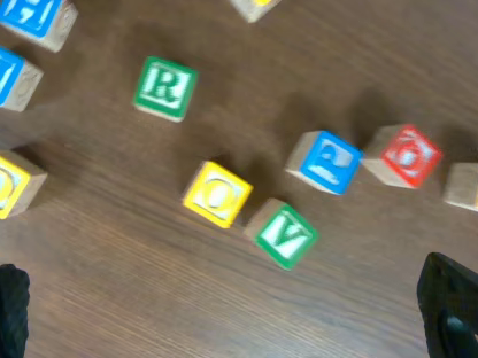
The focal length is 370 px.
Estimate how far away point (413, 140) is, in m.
0.234
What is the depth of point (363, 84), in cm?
26.4
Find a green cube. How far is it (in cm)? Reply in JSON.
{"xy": [167, 84], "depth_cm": 22.0}
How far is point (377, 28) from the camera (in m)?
0.266
